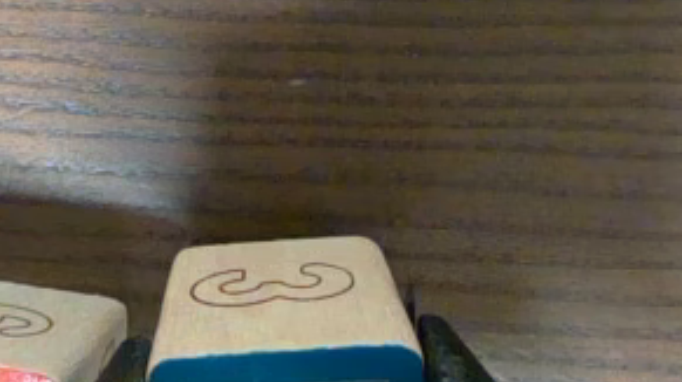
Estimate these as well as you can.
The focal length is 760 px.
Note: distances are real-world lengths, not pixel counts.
Distance (the spot at <652, 153>, the spot at <336, 352>) = 0.061 meters
d(the spot at <596, 336>, the spot at <8, 326>) = 0.084 meters
sensor-to-spot at <652, 153> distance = 0.115 meters
which nearer the spot at <8, 326> or the spot at <640, 277> = The spot at <8, 326>
camera depth of the spot at <66, 24> = 0.110 meters
the spot at <336, 352> depth estimate = 0.082 meters
depth of the spot at <160, 155> = 0.113 meters
